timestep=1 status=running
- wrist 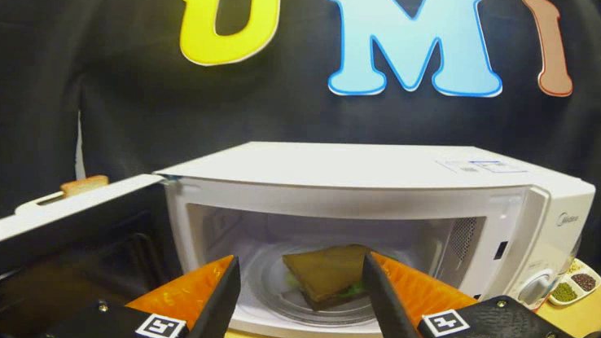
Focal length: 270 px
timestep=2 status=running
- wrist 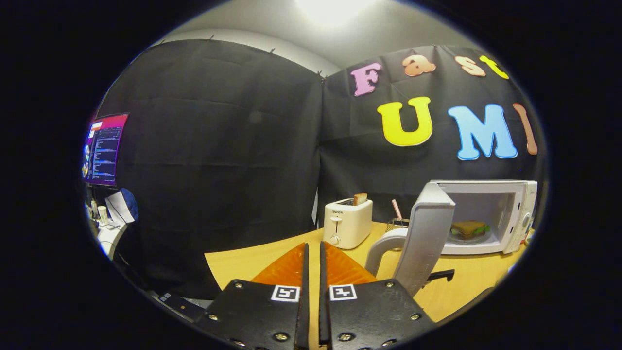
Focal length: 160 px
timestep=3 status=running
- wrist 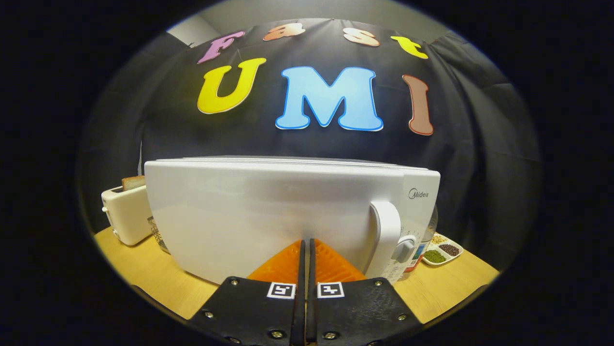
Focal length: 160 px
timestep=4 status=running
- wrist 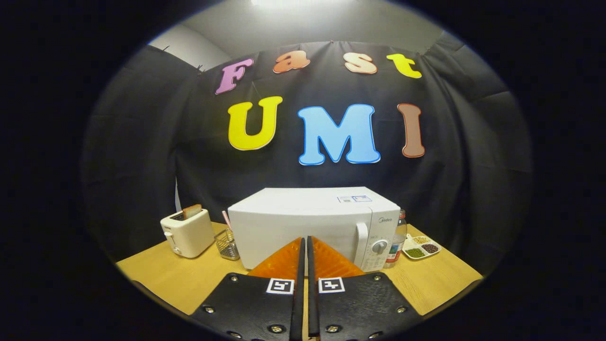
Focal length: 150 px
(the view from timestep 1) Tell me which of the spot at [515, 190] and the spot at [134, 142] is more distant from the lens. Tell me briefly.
Looks like the spot at [134, 142].
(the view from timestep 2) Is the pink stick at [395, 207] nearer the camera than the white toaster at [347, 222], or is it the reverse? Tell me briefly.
The white toaster, by the look of it.
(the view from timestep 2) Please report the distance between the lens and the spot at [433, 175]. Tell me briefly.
It's roughly 57.2 cm from the lens.
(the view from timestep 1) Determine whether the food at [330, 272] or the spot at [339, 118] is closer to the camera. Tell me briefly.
That would be the food at [330, 272].
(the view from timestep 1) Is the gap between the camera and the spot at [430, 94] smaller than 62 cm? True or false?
true
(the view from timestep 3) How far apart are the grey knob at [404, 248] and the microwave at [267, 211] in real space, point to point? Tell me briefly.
16.5 cm or so.
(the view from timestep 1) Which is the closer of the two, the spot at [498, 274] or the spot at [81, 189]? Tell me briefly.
The spot at [498, 274], by the look of it.
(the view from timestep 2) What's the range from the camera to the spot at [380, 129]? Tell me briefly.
Depth: 76.1 cm.
